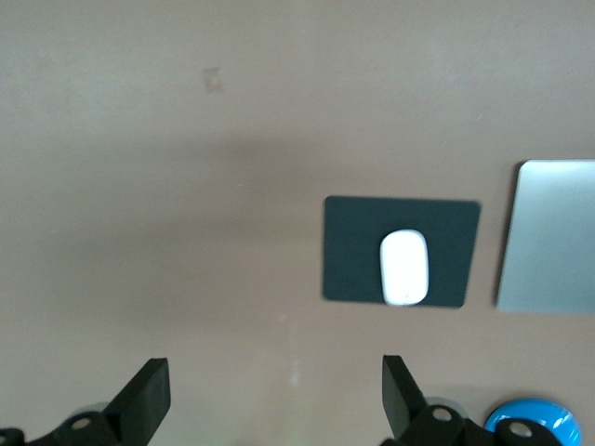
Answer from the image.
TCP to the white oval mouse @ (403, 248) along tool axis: 33.0 centimeters
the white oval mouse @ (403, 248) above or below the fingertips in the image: above
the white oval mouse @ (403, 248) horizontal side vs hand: right
